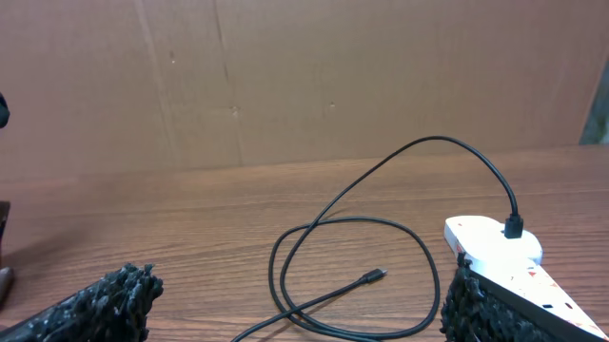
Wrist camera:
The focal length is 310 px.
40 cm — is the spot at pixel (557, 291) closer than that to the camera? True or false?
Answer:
True.
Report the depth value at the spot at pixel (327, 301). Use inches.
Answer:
~12.5 in.
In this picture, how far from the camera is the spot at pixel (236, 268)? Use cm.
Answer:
~37.6 cm.
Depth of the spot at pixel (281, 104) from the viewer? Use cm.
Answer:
~60.3 cm.
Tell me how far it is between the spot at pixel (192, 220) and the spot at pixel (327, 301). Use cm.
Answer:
~26.4 cm.
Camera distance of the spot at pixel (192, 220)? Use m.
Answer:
~0.483 m.
